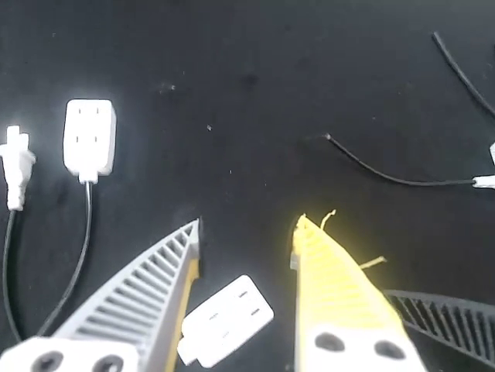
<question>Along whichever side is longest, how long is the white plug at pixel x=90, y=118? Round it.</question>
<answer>~6cm.</answer>
